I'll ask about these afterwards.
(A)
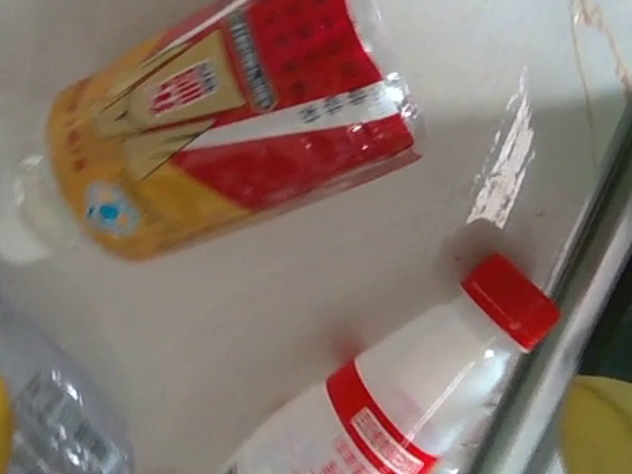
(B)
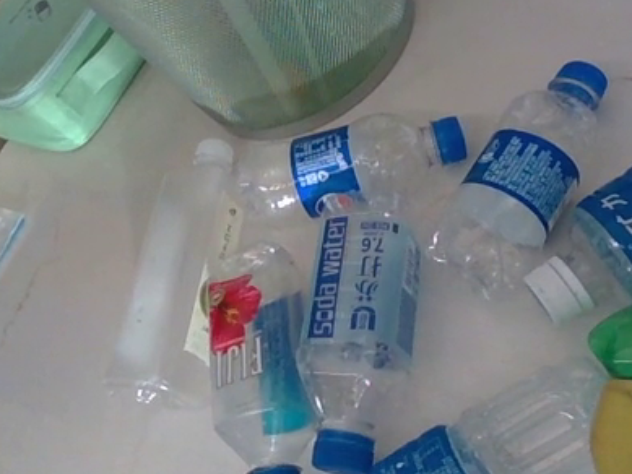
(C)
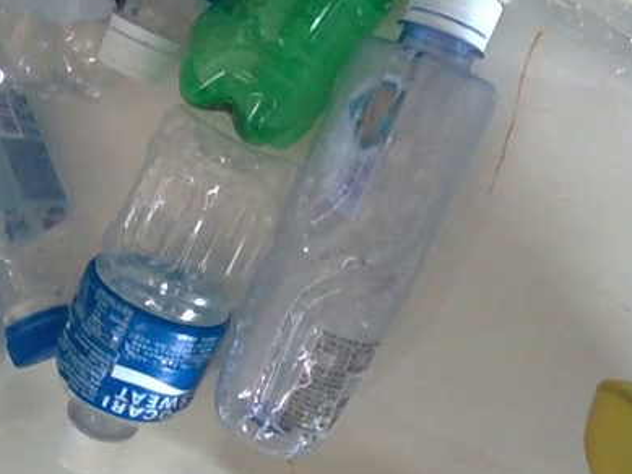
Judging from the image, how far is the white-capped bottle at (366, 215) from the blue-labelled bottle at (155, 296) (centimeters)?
9 centimetres
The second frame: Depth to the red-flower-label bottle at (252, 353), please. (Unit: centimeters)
38 centimetres
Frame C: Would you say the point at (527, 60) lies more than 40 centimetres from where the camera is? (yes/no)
no
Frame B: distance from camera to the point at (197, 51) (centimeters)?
45 centimetres
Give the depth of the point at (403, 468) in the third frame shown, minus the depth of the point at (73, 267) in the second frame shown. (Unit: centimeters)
-31 centimetres
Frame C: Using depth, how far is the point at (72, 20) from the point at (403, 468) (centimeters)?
24 centimetres
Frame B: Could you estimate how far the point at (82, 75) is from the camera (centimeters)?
62 centimetres
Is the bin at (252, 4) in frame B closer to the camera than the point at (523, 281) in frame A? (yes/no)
no
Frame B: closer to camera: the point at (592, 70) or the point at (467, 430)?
the point at (467, 430)
